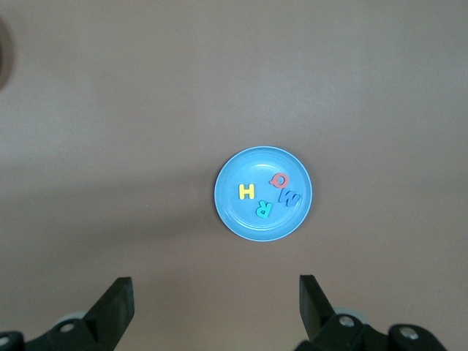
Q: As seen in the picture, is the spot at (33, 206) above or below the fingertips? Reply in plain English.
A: In the picture, the spot at (33, 206) is above the fingertips.
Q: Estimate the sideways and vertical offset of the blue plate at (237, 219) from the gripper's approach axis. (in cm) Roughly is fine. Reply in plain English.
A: The alignment correction needed for the blue plate at (237, 219) in the gripper's own frame is 2 cm to the right and 8 cm down.
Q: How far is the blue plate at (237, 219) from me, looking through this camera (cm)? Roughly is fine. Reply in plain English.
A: The blue plate at (237, 219) sits about 59 cm away.
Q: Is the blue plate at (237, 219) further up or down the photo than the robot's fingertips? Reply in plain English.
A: In the photo, the blue plate at (237, 219) appears further up.
